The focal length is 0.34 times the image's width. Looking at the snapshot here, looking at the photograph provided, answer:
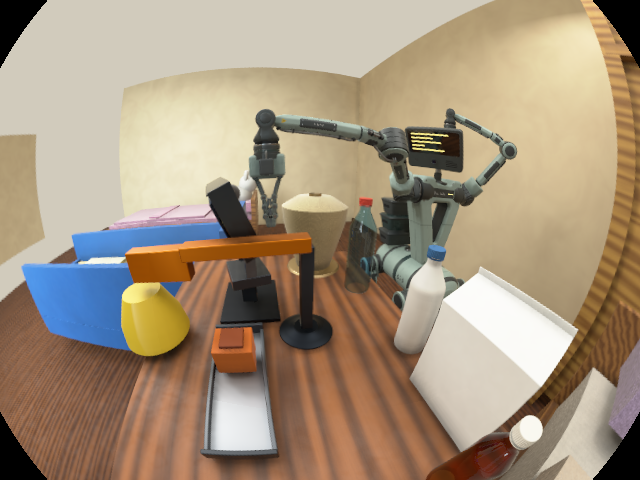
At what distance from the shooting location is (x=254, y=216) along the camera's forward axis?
2.390 m

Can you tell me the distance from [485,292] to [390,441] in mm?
249

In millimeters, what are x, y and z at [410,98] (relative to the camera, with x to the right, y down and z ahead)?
(1170, -1829, 2250)

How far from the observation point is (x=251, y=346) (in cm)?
30.1

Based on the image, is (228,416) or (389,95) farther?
(389,95)

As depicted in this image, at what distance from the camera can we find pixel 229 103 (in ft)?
10.190

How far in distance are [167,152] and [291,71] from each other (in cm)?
270.0

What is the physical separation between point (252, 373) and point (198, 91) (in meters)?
4.362

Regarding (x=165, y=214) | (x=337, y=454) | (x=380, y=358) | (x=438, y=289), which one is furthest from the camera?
(x=165, y=214)

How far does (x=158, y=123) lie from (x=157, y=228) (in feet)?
10.376

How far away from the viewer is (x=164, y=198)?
3.337 meters

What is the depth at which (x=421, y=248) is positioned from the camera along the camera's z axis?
3.111ft

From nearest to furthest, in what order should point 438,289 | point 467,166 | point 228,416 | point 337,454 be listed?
point 337,454
point 228,416
point 438,289
point 467,166

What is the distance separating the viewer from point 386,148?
0.510m

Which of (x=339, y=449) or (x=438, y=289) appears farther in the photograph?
(x=438, y=289)

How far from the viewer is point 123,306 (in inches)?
11.07

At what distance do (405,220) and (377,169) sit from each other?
244.7cm

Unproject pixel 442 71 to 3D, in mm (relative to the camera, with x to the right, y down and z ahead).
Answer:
(1331, -1831, 1612)

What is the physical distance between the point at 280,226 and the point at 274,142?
11.526ft

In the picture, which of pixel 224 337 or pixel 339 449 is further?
pixel 224 337

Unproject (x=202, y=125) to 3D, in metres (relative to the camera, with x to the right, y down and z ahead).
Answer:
(-2.076, -2.023, 3.113)

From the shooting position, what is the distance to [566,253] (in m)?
0.777

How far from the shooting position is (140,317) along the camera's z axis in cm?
28.4
